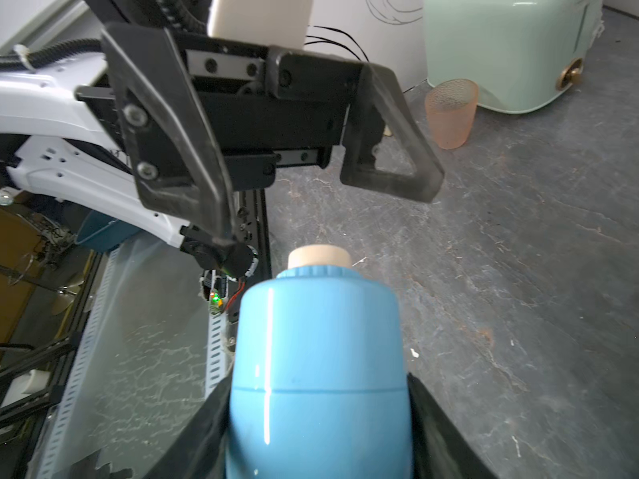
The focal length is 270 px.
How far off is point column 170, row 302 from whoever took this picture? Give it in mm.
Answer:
559 millimetres
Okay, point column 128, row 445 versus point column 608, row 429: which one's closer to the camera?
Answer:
Point column 608, row 429
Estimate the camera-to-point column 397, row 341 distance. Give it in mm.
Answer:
79 millimetres
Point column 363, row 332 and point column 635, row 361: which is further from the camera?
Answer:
Point column 635, row 361
